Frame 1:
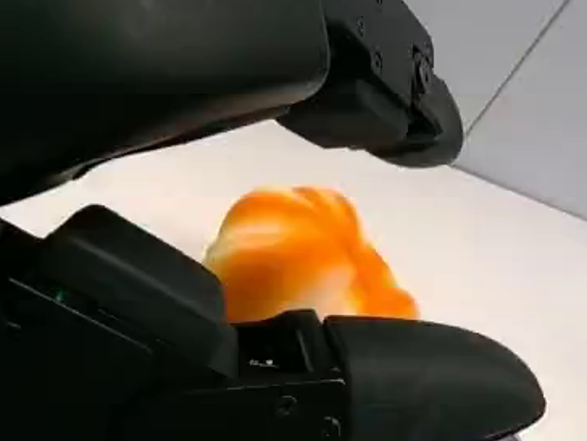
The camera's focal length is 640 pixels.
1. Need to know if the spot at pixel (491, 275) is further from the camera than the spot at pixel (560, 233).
No
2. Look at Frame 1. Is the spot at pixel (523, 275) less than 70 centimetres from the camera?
Yes
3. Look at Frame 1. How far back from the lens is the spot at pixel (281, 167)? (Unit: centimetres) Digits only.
41.0
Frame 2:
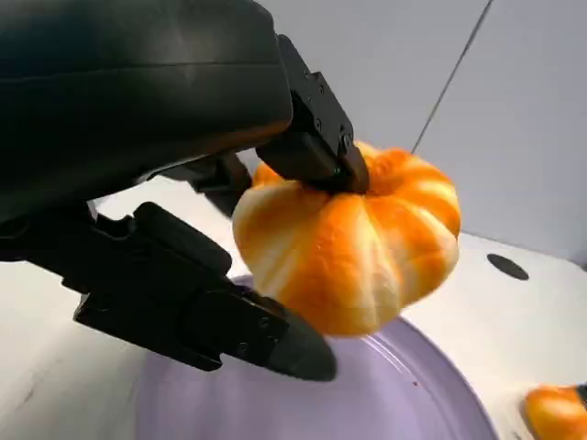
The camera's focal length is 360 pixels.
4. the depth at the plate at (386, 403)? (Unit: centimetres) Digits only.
21.7
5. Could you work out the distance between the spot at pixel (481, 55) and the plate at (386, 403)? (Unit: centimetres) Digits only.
34.0
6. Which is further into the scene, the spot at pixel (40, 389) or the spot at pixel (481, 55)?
spot at pixel (481, 55)
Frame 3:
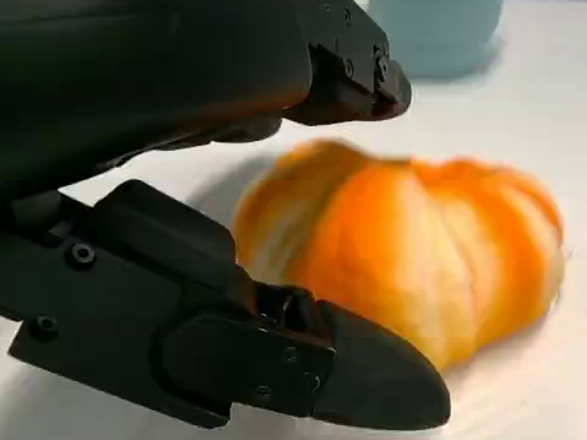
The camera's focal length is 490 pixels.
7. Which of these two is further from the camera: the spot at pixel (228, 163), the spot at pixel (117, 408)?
spot at pixel (228, 163)
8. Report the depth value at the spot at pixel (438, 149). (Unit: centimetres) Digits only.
23.3
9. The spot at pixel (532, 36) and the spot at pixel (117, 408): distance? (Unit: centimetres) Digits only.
32.9
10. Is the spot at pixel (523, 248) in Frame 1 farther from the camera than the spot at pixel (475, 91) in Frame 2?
Yes
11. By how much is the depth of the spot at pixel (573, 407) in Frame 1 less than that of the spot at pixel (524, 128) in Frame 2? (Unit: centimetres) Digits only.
5.6
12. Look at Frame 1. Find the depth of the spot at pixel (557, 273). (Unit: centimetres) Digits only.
44.4
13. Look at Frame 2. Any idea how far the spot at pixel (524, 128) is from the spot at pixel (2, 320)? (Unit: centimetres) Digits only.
49.1
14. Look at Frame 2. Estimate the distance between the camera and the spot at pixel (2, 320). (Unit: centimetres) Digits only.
20.1
